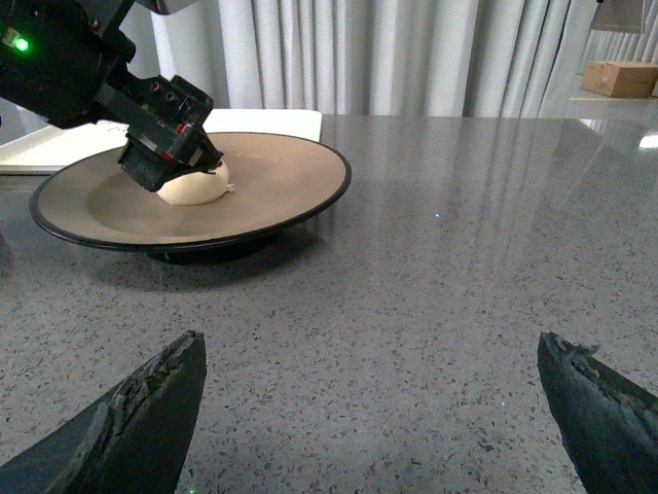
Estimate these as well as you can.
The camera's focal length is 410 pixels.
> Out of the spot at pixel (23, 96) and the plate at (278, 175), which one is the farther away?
The plate at (278, 175) is the farther one.
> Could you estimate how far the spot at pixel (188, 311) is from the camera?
The depth is 24.4 cm.
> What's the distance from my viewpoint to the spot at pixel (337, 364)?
The spot at pixel (337, 364) sits about 20.7 cm away.
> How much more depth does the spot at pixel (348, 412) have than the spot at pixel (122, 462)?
Roughly 11.5 cm.
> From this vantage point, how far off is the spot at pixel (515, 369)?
20.4 cm, roughly.
